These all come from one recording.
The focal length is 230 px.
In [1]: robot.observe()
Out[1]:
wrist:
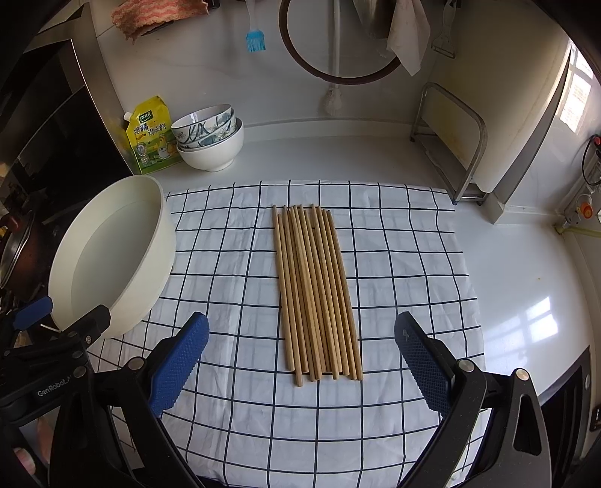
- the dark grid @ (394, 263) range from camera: 11 inches
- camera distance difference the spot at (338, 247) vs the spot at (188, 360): 9 inches
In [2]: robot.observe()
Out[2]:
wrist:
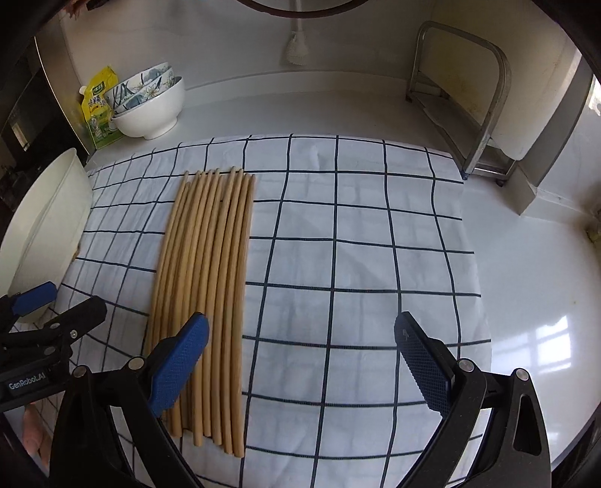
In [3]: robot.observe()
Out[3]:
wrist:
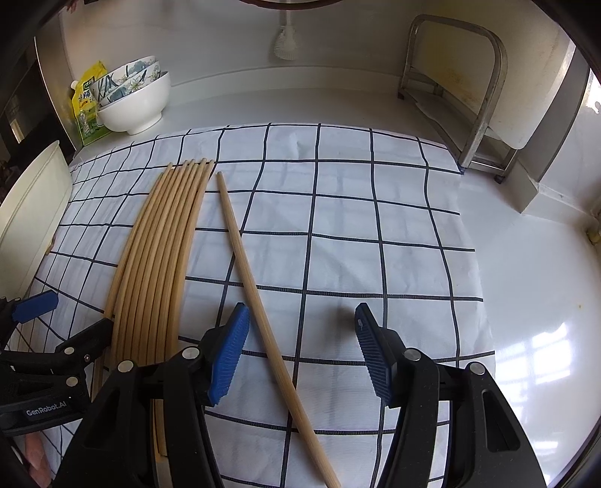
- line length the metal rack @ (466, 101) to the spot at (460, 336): 9 inches
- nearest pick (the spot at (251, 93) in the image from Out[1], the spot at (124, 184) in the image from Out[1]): The spot at (124, 184) in the image from Out[1]
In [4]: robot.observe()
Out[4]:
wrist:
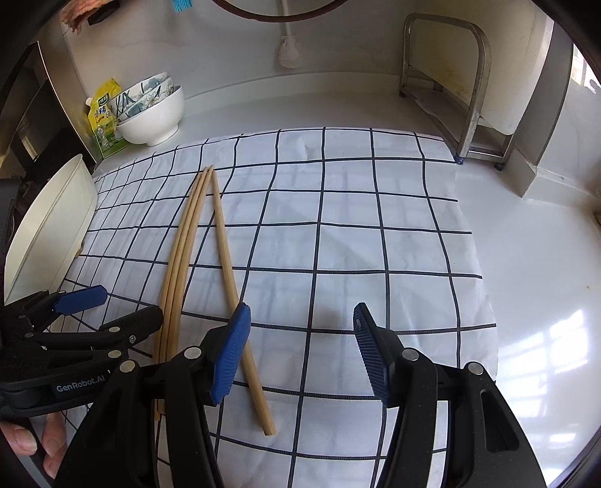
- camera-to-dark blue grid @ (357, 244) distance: 6 inches
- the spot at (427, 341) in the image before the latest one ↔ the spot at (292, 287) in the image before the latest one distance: 3 inches
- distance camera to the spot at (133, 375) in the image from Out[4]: 2 inches
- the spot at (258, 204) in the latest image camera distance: 8 inches
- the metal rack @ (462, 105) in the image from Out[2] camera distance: 7 inches
